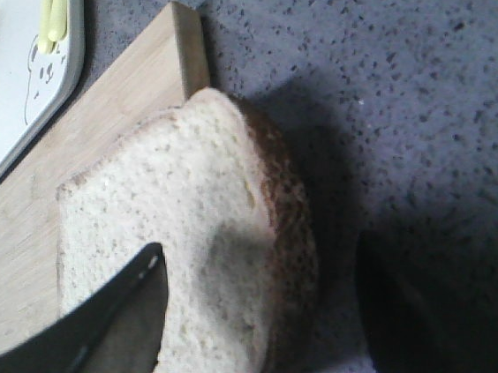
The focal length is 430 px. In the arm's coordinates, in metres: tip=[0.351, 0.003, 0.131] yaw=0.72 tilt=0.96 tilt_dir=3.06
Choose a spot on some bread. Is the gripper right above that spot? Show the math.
Bread: at (187, 241)
Where the gripper would land: (267, 270)
Error right in the picture ≈ -0.031 m
Error up in the picture ≈ 0.009 m
Picture right, in the arm's axes = (cos(yaw), sin(yaw)) = (cos(0.72), sin(0.72)) = (0.752, 0.659)
Picture up, in the arm's axes = (-sin(yaw), cos(yaw)) = (-0.659, 0.752)
Move = error right * picture right + error up * picture up = -0.031 * (0.752, 0.659) + 0.009 * (-0.659, 0.752) = (-0.029, -0.014) m
New position = tip + move = (0.351, 0.003) + (-0.029, -0.014) = (0.322, -0.011) m
Distance to move = sqrt((-0.029)^2 + (-0.014)^2) = 0.032 m
Lined up (within 0.02 m)? 0.032 >= 0.02, so no
